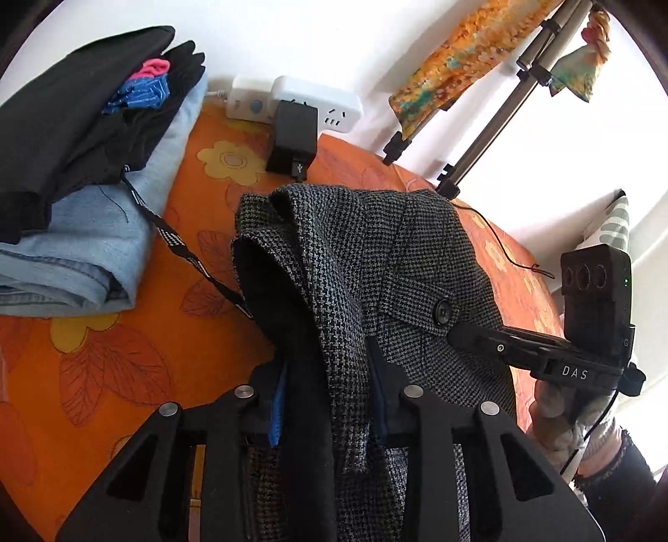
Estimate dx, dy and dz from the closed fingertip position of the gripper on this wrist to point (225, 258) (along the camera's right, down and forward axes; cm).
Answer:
(-6.2, -4.6, 1.3)

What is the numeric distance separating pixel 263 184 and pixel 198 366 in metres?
0.146

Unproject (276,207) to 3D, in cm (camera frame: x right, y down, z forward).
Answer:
(-2.4, -3.1, 11.1)

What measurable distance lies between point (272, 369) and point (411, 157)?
1.147ft

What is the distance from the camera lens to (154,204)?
0.118 m

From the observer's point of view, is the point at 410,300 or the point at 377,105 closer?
the point at 410,300

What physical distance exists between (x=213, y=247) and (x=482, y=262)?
327 mm

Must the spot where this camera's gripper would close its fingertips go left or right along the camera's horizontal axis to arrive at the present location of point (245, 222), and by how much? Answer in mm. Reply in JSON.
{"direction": "left", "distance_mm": 37}

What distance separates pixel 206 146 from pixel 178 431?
22.2 centimetres

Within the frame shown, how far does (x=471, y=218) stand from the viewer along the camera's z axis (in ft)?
1.262

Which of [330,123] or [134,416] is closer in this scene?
[134,416]

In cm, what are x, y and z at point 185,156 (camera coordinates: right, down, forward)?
(-12.0, -10.0, 17.1)

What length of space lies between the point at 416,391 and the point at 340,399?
1.05 inches

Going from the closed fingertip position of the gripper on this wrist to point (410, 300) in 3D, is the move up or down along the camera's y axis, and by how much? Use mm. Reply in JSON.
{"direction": "up", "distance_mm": 23}

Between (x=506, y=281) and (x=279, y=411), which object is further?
(x=506, y=281)

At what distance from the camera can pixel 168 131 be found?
143 millimetres

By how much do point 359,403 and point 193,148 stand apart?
0.228 meters

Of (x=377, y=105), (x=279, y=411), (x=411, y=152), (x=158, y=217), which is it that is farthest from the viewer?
(x=411, y=152)

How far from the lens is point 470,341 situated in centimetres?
13.4

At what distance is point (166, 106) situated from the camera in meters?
0.126

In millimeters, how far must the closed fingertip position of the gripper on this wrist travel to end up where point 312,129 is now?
169

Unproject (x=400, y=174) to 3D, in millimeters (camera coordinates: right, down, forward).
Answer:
(98, -143, 328)

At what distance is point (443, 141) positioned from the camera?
0.307 meters

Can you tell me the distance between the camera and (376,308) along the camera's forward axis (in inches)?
4.65

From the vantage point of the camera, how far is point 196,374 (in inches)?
4.21

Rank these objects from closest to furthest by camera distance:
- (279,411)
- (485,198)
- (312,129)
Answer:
1. (279,411)
2. (312,129)
3. (485,198)

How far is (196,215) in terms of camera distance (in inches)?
5.83
